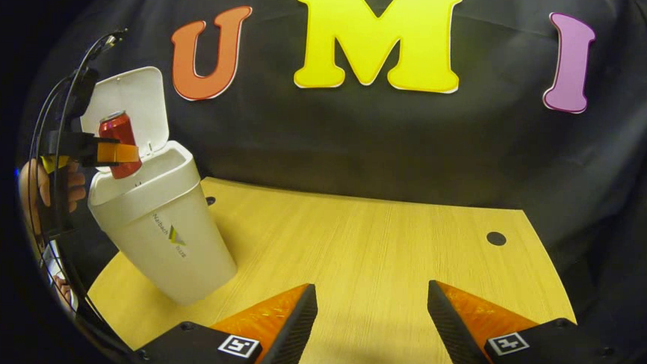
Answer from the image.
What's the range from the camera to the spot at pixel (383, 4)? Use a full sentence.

Seen from the camera, the spot at pixel (383, 4) lies at a depth of 36.1 cm.

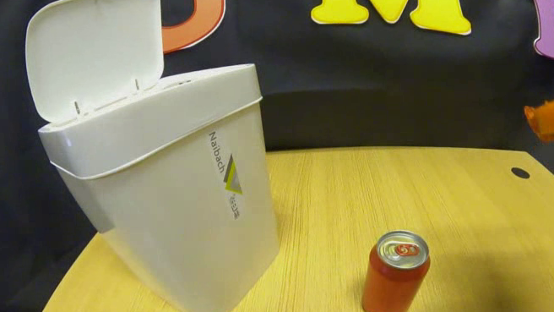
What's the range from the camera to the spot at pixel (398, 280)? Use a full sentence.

Seen from the camera, the spot at pixel (398, 280) lies at a depth of 20.0 cm.

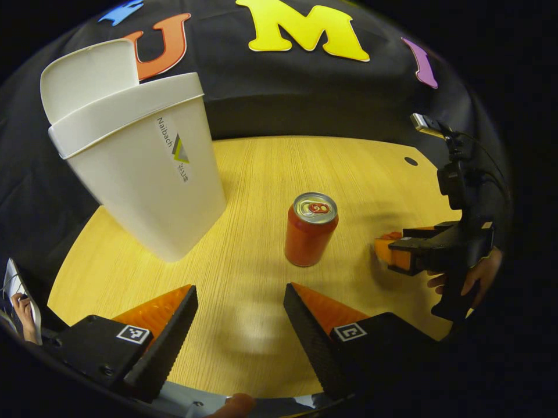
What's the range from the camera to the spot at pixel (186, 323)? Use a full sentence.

Seen from the camera, the spot at pixel (186, 323) lies at a depth of 9.2 cm.

